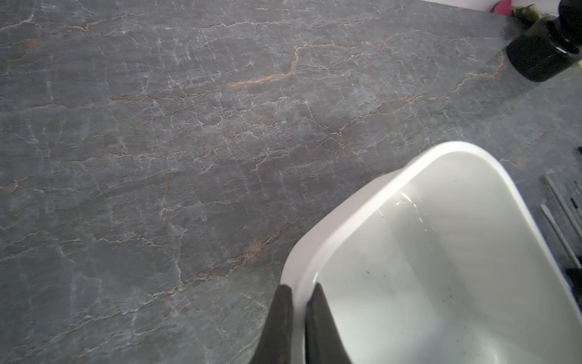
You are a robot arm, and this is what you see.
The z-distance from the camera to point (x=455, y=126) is 28.3 cm.
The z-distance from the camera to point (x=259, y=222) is 18.8 cm.
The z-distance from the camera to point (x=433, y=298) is 18.1 cm.
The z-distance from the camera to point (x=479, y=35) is 37.1 cm.
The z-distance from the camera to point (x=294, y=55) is 25.9 cm.
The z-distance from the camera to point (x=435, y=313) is 18.0 cm.
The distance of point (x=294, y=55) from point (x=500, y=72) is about 36.6 cm.
